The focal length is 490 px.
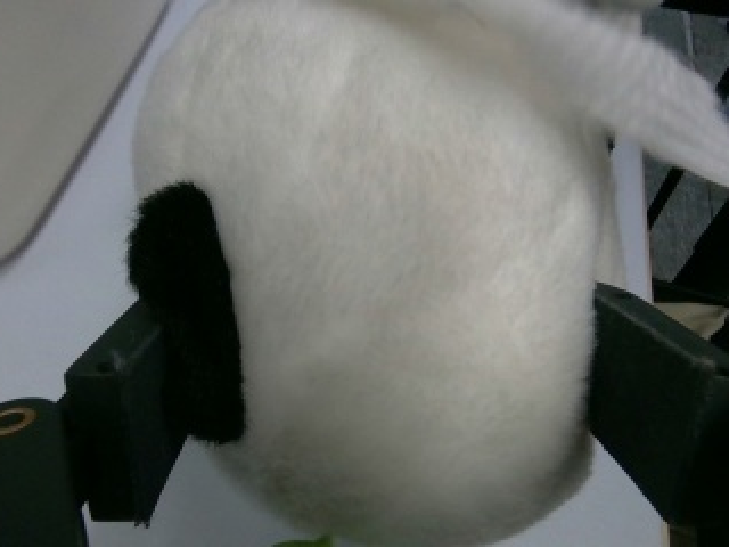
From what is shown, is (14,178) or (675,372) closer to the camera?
(675,372)

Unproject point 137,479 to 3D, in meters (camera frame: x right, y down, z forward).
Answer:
(-0.033, 0.030, 0.069)

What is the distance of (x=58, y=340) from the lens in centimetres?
19.5

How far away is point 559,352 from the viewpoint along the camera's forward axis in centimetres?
7.9

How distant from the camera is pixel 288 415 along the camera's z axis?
7.6 cm

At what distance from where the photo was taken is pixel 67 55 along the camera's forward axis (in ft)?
0.696

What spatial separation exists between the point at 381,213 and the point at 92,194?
0.213 m

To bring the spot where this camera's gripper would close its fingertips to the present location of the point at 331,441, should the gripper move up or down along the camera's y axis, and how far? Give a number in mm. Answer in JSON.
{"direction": "down", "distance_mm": 20}

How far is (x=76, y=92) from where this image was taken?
0.737 feet

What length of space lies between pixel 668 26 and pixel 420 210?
71.11 inches

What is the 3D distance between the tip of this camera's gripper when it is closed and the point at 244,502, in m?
0.108

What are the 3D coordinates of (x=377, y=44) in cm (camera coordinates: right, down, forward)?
(0.2, -3.3, 7.0)

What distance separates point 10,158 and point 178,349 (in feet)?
0.565

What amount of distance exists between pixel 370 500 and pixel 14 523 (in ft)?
0.165

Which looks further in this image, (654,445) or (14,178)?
(14,178)

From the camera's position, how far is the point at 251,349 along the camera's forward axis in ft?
0.246

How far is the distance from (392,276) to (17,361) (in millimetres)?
189

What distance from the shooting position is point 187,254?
74 mm

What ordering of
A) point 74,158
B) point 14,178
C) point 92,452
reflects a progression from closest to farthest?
point 92,452 → point 14,178 → point 74,158

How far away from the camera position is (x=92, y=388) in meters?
0.064

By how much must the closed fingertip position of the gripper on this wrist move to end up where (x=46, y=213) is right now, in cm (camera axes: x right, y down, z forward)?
(-15.5, -3.5, 11.1)

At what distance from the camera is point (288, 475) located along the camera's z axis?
0.081m

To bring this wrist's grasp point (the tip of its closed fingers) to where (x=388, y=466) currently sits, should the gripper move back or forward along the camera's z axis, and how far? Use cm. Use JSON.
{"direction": "back", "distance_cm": 3.6}

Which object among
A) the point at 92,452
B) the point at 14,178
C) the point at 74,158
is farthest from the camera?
the point at 74,158

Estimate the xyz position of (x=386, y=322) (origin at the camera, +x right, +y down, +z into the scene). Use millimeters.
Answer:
(3, 7, 71)
